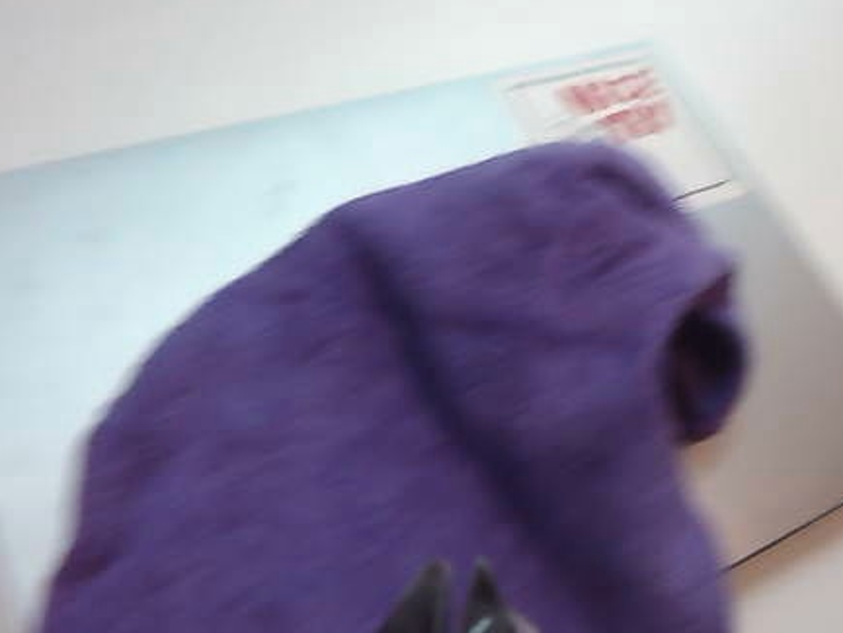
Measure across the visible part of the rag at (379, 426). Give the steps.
Physical size ≈ 20.8 cm
Edges: (94, 426), (721, 426)
Size in the image = 721 - 94 = 627 px
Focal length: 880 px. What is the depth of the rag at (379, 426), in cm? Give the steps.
Distance from the camera = focal length × physical size / size in the image = 880 × 20.8 / 627 = 29.2 cm
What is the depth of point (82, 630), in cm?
24.4
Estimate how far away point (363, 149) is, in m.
0.36
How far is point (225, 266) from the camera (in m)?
0.32
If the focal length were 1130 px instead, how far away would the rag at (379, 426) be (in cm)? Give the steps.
Distance from the camera = focal length × physical size / size in the image = 1130 × 20.8 / 627 = 37.5 cm
